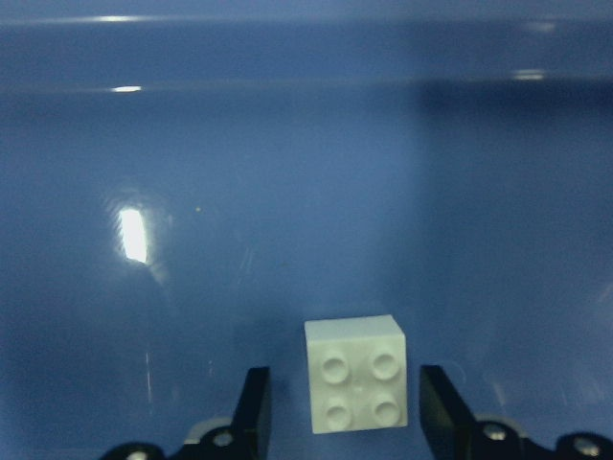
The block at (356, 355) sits 26 mm from the gripper's fingertips.
